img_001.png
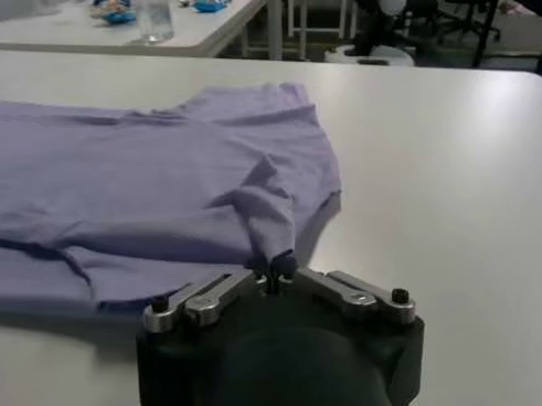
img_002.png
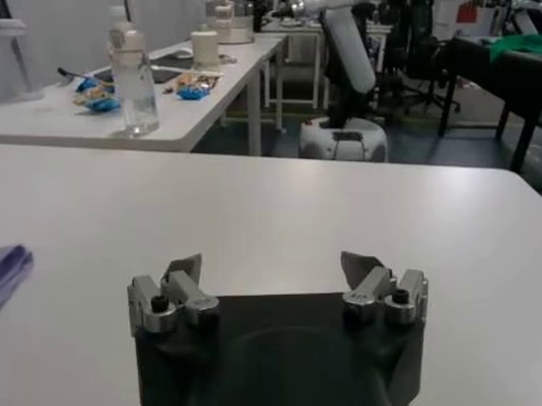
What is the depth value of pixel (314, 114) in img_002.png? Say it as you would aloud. three hundred sixty centimetres
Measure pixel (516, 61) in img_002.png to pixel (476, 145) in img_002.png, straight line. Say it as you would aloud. one hundred four centimetres
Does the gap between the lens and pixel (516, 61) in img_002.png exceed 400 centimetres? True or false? false
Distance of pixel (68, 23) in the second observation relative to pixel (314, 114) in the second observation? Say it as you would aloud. two hundred fifteen centimetres
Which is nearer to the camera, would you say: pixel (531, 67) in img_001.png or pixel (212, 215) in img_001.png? pixel (212, 215) in img_001.png
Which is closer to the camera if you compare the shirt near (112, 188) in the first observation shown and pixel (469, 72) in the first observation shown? the shirt near (112, 188) in the first observation shown
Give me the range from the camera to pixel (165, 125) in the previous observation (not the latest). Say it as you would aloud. forty-five centimetres
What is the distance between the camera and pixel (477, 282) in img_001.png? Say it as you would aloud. twenty-six centimetres
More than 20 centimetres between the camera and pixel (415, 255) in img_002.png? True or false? true
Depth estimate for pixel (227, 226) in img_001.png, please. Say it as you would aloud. twenty-nine centimetres
